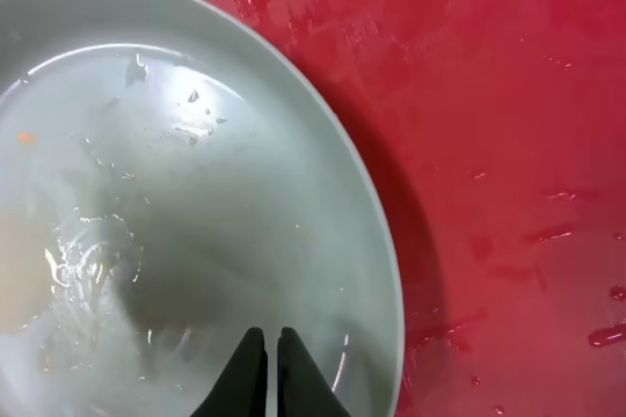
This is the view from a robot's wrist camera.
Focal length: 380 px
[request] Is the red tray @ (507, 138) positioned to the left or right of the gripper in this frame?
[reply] Right.
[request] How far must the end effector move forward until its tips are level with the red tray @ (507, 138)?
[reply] 2.2 cm.
